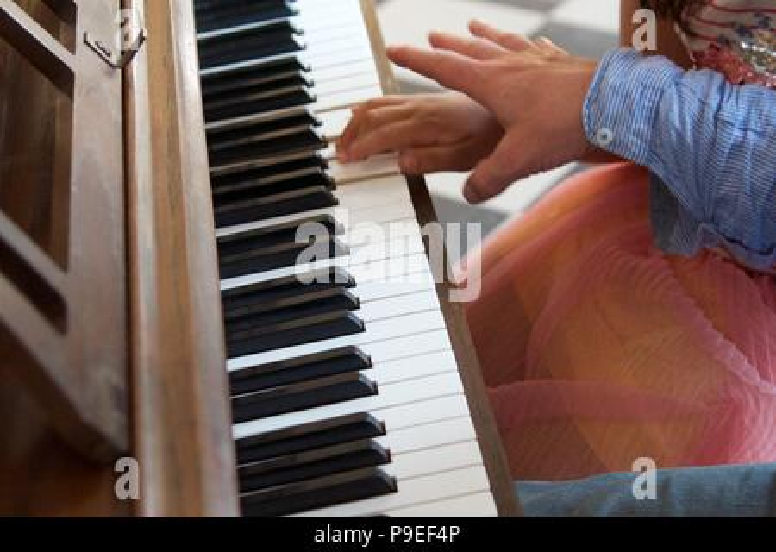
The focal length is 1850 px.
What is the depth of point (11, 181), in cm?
118.2
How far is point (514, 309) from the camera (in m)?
1.416
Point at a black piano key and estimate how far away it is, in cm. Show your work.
Position in the image: (318, 494)
Opposite edges: (242, 506), (394, 480)
Size in the image = sqrt((394 - 242)**2 + (506 - 480)**2) = 154 px
Real size ~ 9.3 cm
Depth = focal length * real size / size in the image = 1850 * 9.3 / 154 = 111.7 cm
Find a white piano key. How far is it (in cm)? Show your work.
Position in the image: (366, 404)
Opposite edges: (233, 433), (461, 383)
Size in the image = sqrt((461 - 233)**2 + (433 - 383)**2) = 233 px
Real size ~ 14.8 cm
Depth = focal length * real size / size in the image = 1850 * 14.8 / 233 = 117.5 cm
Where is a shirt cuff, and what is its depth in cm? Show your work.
Position in the image: (626, 102)
Opposite edges: (611, 152), (642, 56)
Size in the image = sqrt((642 - 611)**2 + (152 - 56)**2) = 101 px
Real size ~ 6.9 cm
Depth = focal length * real size / size in the image = 1850 * 6.9 / 101 = 126.4 cm
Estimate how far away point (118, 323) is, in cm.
105.9
